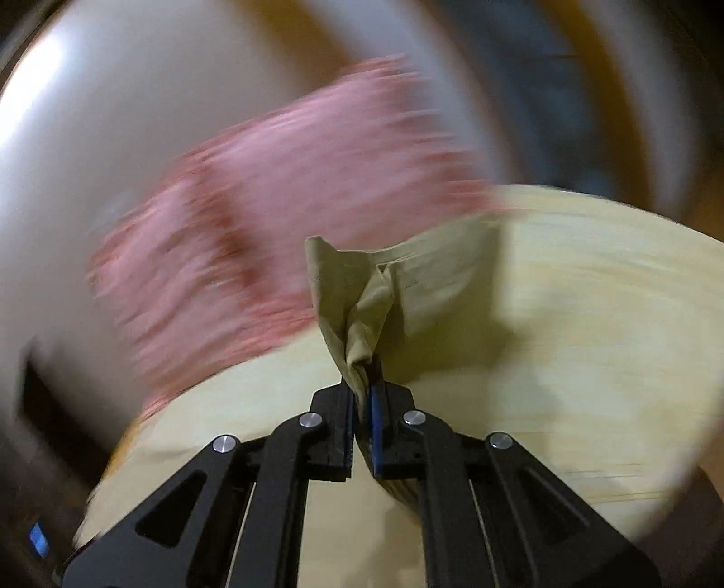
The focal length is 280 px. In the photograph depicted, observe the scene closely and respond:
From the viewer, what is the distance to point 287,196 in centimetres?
43.4

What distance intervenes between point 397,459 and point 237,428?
0.33 meters

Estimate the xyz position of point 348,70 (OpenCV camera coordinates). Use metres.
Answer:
(-0.028, -0.499, 0.472)

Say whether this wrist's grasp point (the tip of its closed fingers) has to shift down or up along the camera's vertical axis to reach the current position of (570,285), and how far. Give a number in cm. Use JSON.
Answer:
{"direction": "up", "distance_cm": 4.6}

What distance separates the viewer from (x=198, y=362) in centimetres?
52.1

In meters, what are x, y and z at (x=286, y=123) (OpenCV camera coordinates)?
(-0.136, -0.314, 0.429)

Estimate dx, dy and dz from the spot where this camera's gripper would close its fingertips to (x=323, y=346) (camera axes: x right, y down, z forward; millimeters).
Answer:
(-53, 34, 251)

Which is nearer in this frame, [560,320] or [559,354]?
[559,354]

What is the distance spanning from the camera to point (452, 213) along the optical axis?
405 mm

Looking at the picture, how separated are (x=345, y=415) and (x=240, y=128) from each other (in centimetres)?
64.0

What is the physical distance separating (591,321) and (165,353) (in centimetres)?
73.8

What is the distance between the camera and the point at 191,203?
1.599 ft

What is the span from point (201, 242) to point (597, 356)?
24.69 inches

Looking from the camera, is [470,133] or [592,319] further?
[470,133]

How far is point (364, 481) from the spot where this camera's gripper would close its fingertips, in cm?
10.3

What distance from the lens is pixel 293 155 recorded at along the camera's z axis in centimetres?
42.0

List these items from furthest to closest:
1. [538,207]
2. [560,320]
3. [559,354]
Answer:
[538,207] > [560,320] > [559,354]

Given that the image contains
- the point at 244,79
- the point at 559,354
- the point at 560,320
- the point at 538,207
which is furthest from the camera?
the point at 244,79

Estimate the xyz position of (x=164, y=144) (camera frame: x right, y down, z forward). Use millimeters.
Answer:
(-487, -376, 490)

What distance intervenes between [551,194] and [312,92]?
525 millimetres

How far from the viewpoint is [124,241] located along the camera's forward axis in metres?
0.52

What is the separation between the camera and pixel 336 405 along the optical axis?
8.8cm

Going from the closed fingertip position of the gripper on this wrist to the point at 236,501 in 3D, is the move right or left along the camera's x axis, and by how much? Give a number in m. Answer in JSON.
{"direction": "left", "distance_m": 0.032}

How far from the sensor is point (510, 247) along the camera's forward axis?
1.057 feet

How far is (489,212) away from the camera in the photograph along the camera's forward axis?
16.64 inches

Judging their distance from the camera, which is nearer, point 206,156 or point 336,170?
point 336,170

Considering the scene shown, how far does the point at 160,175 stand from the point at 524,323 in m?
0.78
